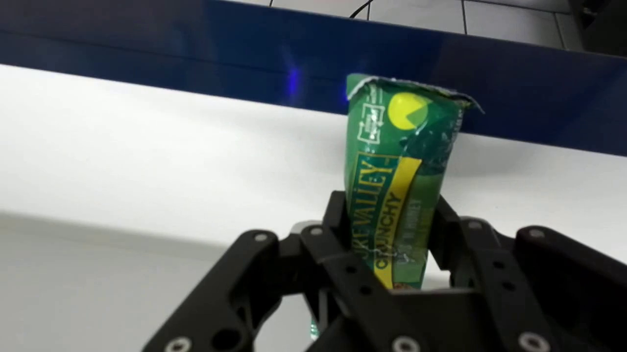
How much more distant than the green packet at [397, 181] is the point at [108, 312], in meters? Leave out the unit.

0.249

How much more distant than the point at [339, 43] is the point at [151, 186], in meters? Leave out the unit.

0.076

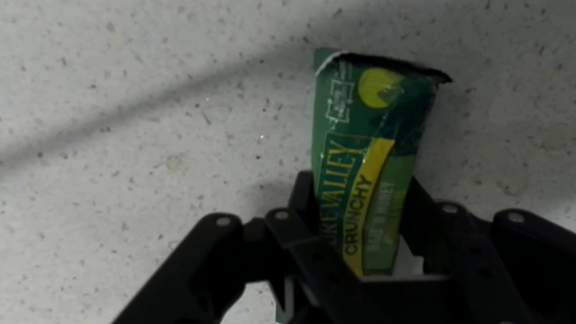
How much more distant than the packet at [357, 177] is the point at [553, 140], in meters? Leave out the unit.

0.033

How much more distant than the point at [14, 48] is the point at [128, 227], in meters? Leave out the unit.

0.034

